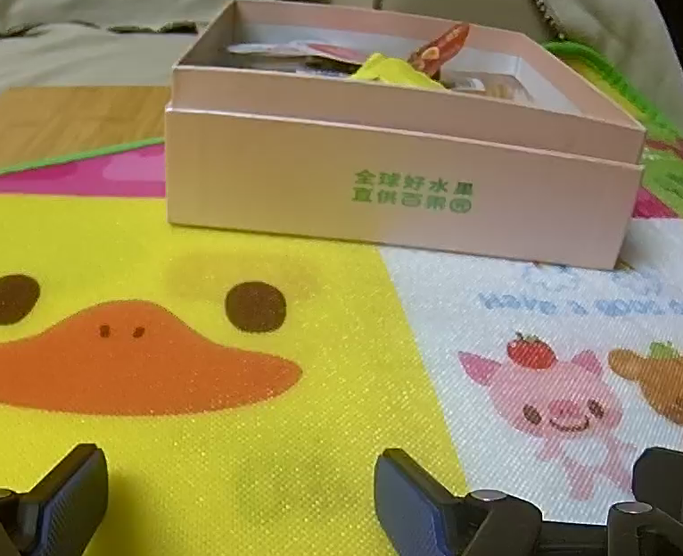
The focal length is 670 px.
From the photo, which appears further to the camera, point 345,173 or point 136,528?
point 345,173

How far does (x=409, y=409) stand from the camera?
18.7cm

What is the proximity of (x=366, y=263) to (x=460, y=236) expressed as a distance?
43 mm

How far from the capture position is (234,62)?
0.320 m

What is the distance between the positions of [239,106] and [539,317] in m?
0.136

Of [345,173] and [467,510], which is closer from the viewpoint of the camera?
[467,510]

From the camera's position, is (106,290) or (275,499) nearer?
(275,499)

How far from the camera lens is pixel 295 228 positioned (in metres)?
0.251

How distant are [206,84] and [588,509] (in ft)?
0.607

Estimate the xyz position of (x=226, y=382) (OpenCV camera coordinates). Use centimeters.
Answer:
(-3.3, 3.0, 18.4)

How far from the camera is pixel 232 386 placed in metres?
0.183

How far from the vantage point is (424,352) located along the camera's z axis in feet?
0.687

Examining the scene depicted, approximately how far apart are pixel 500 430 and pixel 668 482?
0.053m

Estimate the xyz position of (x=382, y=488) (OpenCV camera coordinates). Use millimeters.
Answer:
(10, 47, 140)

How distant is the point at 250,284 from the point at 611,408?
0.431 ft

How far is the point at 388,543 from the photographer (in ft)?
0.473

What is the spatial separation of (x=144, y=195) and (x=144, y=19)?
0.690m

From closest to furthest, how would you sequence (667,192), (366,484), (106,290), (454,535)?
1. (454,535)
2. (366,484)
3. (106,290)
4. (667,192)

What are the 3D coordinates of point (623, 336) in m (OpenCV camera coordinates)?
(0.110, 0.022, 0.233)

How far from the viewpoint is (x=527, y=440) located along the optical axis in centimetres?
18.2

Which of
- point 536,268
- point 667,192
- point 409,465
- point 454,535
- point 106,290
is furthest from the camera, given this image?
point 667,192

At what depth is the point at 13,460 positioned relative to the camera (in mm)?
144

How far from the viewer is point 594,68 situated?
0.449 metres
